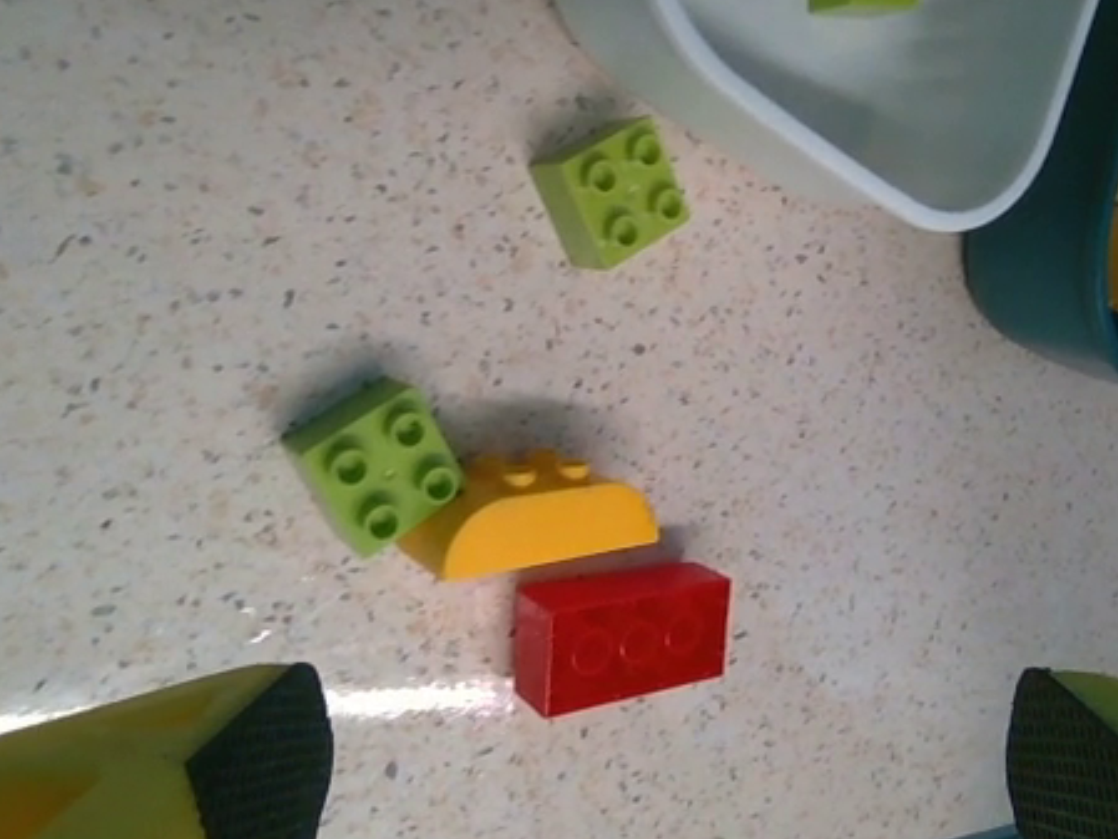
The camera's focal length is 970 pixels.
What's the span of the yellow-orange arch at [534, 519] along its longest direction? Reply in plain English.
The overall length of the yellow-orange arch at [534, 519] works out to 0.06 m.
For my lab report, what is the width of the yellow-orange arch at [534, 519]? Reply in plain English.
The physical width of the yellow-orange arch at [534, 519] comes out to 0.03 m.
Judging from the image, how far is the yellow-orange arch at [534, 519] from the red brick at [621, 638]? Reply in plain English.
The estimated distance from the red brick at [621, 638] to the yellow-orange arch at [534, 519] is 0.06 m.
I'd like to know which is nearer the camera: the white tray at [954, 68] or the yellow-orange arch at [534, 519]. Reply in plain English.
Measured from the camera, the closer of the white tray at [954, 68] and the yellow-orange arch at [534, 519] is the yellow-orange arch.
